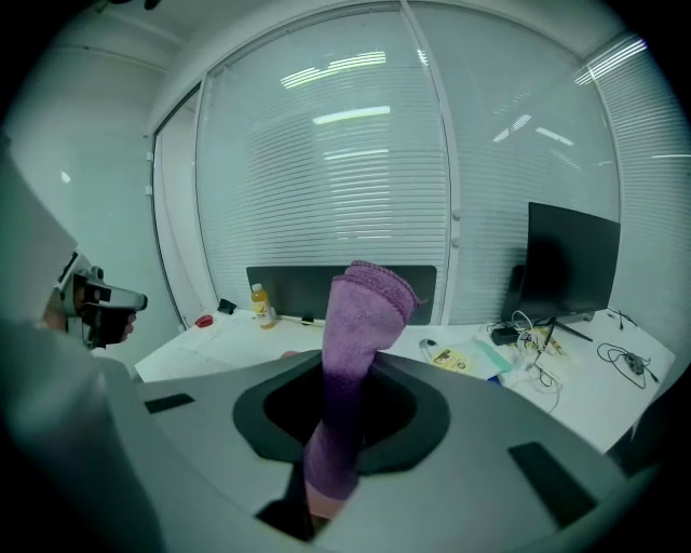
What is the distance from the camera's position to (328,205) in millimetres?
573

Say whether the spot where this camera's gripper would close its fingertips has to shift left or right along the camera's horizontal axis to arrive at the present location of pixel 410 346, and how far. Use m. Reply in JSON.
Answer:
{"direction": "right", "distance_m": 0.220}

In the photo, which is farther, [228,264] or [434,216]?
[228,264]

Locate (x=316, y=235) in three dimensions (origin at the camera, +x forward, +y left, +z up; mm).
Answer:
(616, 118, 146)

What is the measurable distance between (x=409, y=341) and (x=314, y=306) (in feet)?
1.285

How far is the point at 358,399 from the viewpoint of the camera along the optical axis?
8.8cm

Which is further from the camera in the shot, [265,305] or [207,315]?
[207,315]

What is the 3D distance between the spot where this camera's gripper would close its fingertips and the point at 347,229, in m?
0.523

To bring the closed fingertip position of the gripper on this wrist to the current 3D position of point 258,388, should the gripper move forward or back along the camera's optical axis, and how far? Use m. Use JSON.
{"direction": "back", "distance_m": 0.052}

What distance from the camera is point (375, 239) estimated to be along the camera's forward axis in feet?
1.874

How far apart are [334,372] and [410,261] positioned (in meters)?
0.541

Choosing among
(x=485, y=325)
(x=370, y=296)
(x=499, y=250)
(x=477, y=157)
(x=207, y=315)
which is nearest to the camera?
(x=370, y=296)

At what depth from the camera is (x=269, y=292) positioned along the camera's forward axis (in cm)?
70.0

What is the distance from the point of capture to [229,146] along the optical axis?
0.577 m

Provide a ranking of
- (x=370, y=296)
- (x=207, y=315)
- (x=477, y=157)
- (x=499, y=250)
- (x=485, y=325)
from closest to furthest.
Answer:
1. (x=370, y=296)
2. (x=477, y=157)
3. (x=499, y=250)
4. (x=485, y=325)
5. (x=207, y=315)

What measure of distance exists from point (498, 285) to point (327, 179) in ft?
2.493

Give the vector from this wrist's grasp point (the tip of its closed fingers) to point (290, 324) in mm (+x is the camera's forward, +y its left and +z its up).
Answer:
(568, 239, -168)

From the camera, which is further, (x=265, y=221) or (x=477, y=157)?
(x=265, y=221)

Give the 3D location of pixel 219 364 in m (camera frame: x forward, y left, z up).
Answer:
(0.430, 0.434, -0.309)

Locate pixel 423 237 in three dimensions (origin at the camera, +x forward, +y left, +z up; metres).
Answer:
(0.528, -0.264, 0.127)

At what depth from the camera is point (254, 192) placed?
62.0cm

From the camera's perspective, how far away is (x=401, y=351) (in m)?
0.485

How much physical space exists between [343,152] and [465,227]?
49.8 centimetres

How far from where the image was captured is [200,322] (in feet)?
2.104

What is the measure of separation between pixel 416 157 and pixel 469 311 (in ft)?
1.975

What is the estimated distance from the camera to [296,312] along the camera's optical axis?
0.699 metres

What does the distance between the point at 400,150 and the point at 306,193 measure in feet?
1.218
